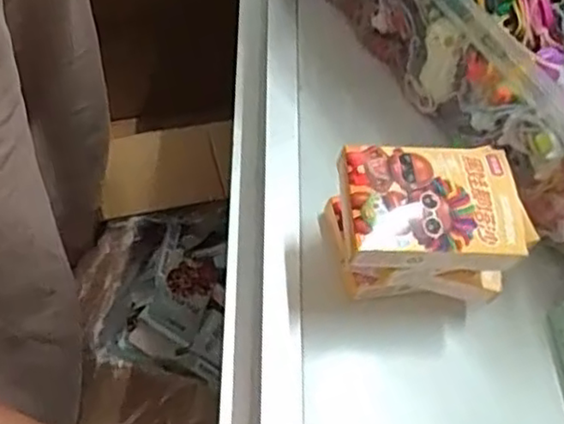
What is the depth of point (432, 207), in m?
0.350
